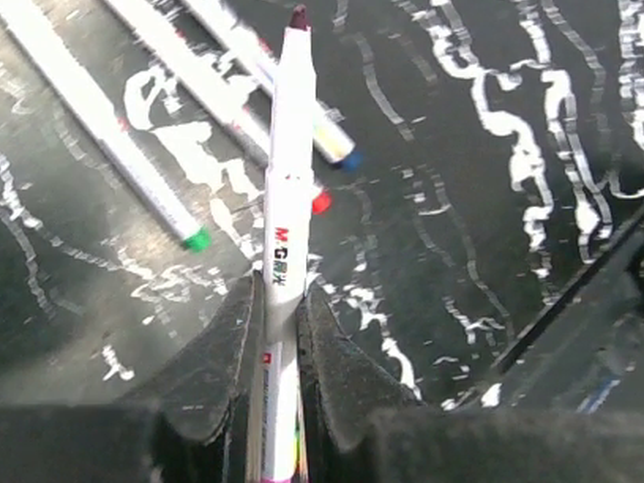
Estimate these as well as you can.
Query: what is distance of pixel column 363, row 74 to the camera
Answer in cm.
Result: roughly 26.8 cm
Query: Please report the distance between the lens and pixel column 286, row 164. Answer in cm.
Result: roughly 12.1 cm
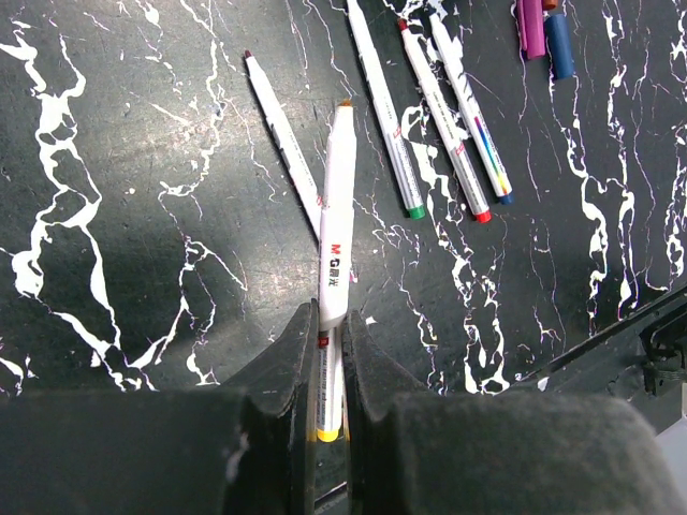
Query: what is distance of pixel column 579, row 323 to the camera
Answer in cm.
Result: roughly 34.3 cm
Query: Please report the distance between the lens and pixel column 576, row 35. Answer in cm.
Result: roughly 30.4 cm
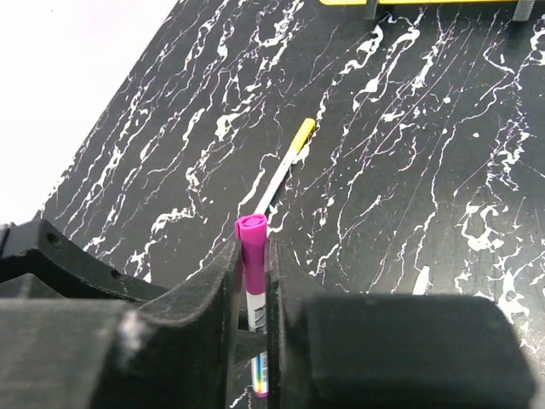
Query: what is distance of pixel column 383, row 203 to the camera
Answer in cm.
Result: roughly 31.6 cm
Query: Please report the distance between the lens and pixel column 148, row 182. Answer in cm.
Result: roughly 45.1 cm
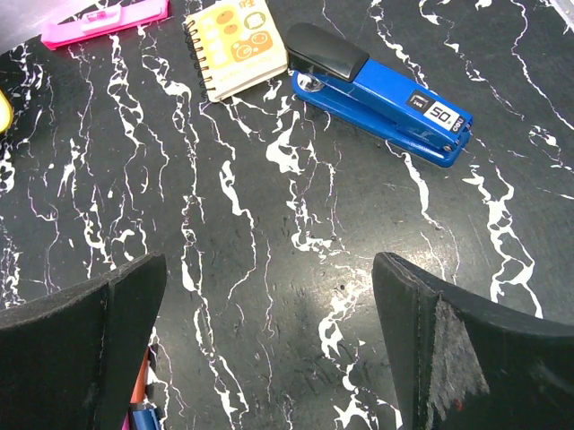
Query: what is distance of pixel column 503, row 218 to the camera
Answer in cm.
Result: roughly 24.0 cm
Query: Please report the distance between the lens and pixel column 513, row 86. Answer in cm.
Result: roughly 26.0 cm
